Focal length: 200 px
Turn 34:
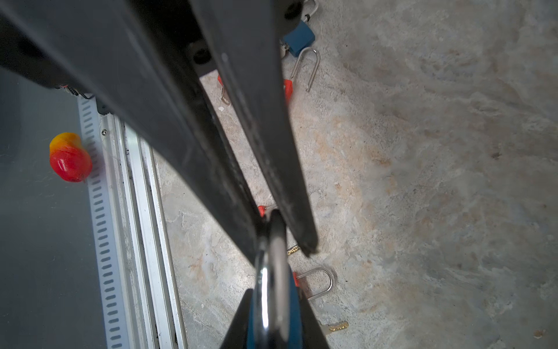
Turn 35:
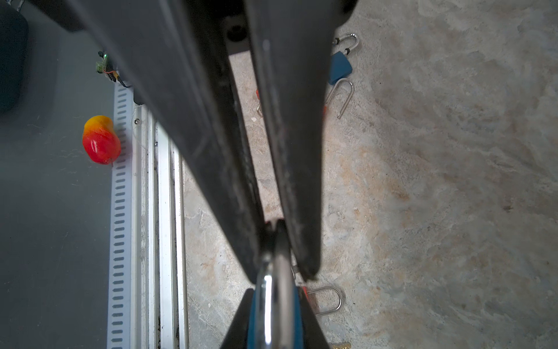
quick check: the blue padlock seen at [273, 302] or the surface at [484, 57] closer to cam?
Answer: The closer one is the blue padlock seen at [273, 302].
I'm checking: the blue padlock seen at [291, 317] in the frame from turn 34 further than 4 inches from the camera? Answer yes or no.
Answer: No
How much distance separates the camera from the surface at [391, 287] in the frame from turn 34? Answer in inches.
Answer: Depth: 9 inches.
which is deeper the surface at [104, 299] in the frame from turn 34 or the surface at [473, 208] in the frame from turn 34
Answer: It's the surface at [104, 299] in the frame from turn 34.
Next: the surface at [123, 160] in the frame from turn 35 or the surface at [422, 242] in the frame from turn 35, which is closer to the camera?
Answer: The surface at [422, 242] in the frame from turn 35 is closer.
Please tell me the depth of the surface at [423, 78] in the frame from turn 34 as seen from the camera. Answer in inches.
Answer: The depth is 10 inches.
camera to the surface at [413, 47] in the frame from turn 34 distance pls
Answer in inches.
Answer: It's about 10 inches away.
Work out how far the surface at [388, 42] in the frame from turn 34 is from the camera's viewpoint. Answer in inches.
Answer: Estimated at 10 inches.
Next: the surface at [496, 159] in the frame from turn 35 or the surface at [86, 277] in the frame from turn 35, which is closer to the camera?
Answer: That's the surface at [496, 159] in the frame from turn 35.
